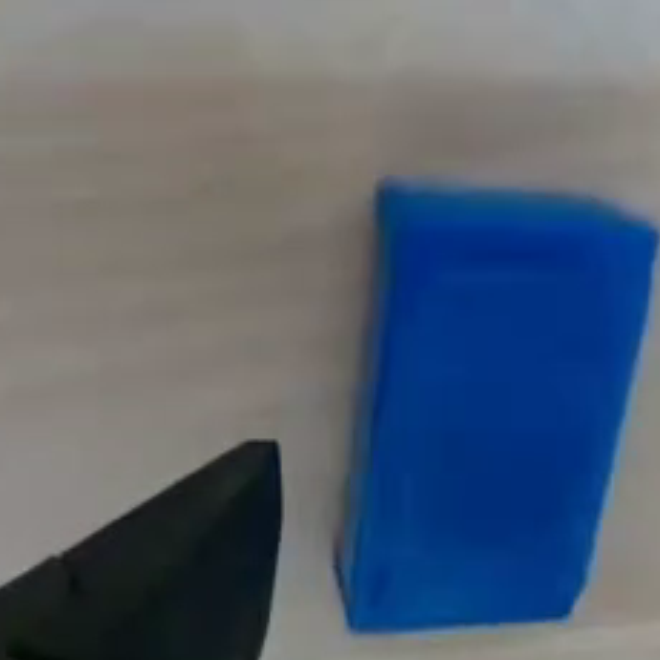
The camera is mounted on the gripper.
- the blue block at pixel x=497, y=446 span across (metres): 0.037
- the blue block at pixel x=497, y=446 depth (from camera) (metres): 0.126
